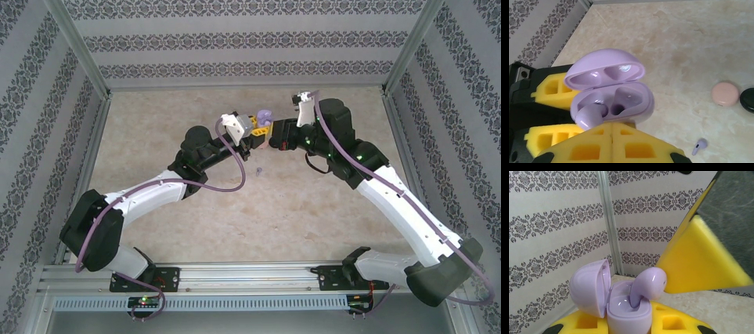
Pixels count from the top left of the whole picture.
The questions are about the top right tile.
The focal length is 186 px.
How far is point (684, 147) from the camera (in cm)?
36.5
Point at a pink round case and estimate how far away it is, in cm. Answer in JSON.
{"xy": [725, 93], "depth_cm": 36.4}
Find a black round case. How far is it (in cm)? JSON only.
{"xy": [752, 100], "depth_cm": 33.4}
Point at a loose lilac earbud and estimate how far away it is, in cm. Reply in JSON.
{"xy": [699, 146], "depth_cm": 35.0}
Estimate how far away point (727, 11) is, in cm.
48.0
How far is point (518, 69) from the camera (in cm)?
15.8
